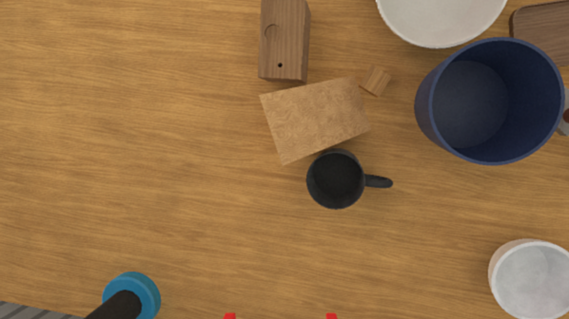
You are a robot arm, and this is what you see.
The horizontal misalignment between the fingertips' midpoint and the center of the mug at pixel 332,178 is 0.5 inches.
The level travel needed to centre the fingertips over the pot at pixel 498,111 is 7.9 inches.
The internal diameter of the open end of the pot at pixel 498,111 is 4.8 inches.
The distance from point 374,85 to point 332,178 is 5.4 inches.
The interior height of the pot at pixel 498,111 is 3.8 inches.
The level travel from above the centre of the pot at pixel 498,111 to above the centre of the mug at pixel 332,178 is 7.4 inches.
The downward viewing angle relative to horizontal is 76°.
